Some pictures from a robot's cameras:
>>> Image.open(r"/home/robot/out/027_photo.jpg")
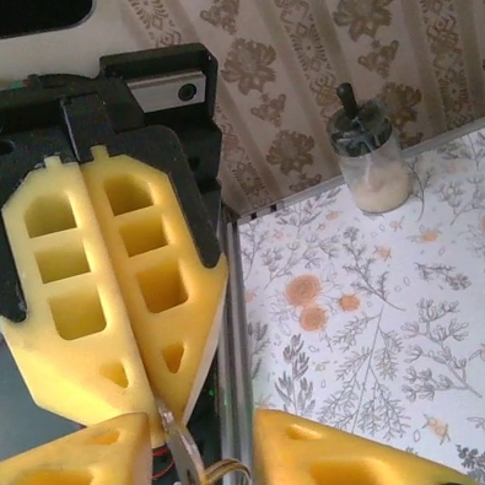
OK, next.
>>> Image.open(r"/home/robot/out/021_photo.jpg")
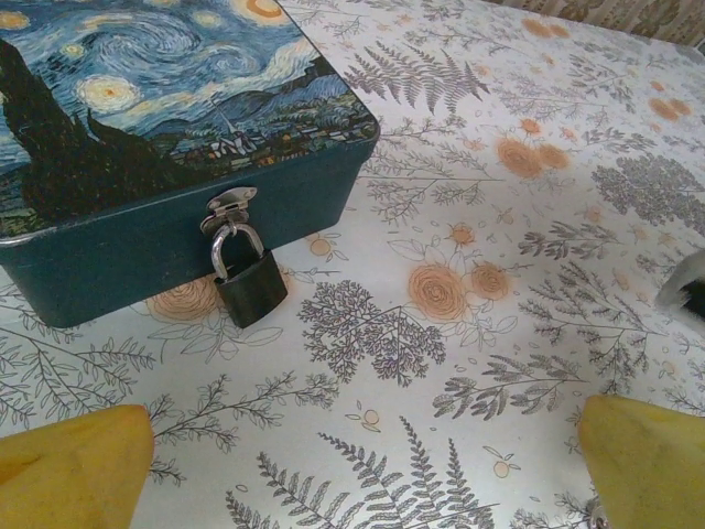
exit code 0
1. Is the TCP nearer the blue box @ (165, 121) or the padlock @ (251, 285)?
The padlock.
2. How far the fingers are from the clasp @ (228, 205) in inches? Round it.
~5 inches.
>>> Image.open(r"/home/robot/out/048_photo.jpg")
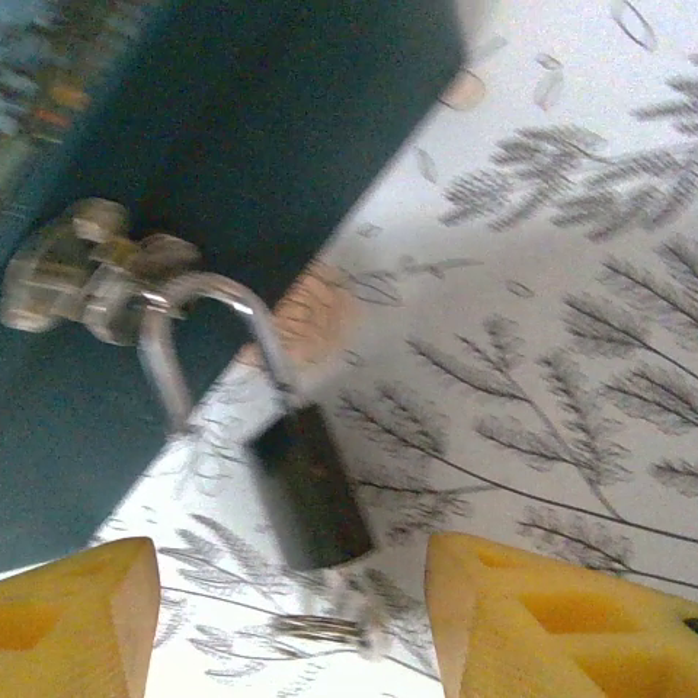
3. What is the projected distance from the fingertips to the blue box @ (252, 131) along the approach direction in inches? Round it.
~1 inch.
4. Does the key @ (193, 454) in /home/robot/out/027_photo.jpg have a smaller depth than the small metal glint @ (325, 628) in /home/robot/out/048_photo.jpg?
Yes.
